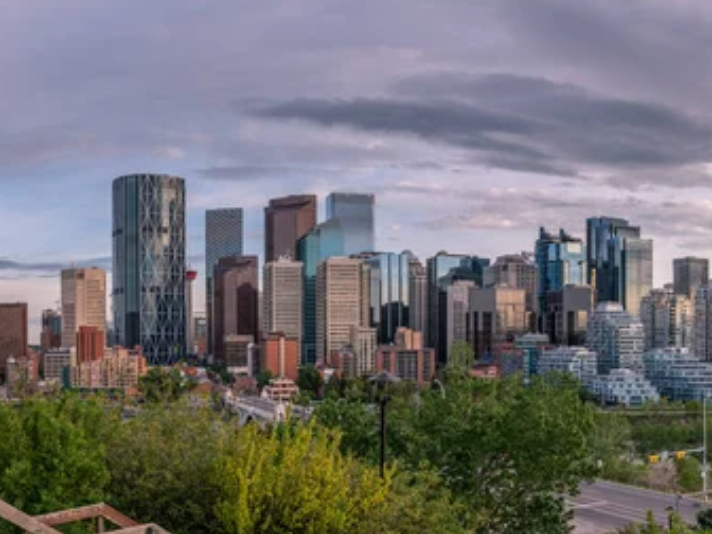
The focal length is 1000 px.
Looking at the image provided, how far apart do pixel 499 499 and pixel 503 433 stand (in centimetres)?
134

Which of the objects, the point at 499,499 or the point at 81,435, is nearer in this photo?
the point at 81,435

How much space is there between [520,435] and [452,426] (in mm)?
1323

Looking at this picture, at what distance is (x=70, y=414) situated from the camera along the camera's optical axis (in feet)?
48.3

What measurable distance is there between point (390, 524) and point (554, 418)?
668 centimetres

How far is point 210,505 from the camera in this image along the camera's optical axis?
41.3 ft

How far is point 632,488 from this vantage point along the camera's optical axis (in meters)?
43.6

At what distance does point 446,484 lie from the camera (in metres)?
18.7

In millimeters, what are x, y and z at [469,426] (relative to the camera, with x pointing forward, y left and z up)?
(18664, -2140, -3023)

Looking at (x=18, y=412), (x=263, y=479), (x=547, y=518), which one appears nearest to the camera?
(x=263, y=479)

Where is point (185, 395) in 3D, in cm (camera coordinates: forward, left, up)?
(1679, 281, -213)

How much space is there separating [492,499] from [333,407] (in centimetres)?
376

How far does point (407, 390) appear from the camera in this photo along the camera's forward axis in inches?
2402

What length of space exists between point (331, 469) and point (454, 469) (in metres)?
7.65

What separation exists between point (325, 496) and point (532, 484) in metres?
8.04

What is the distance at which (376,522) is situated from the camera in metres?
11.8

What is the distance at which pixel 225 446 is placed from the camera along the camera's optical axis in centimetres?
1315

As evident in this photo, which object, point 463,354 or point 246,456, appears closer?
point 246,456

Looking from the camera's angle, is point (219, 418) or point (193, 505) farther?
point (219, 418)

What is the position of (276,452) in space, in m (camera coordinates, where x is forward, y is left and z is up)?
(12.06, 0.95, -2.23)

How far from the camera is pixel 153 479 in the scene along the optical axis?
13.0 m

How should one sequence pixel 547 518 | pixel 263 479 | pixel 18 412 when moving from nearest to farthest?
pixel 263 479 < pixel 18 412 < pixel 547 518

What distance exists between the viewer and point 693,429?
65.9 m
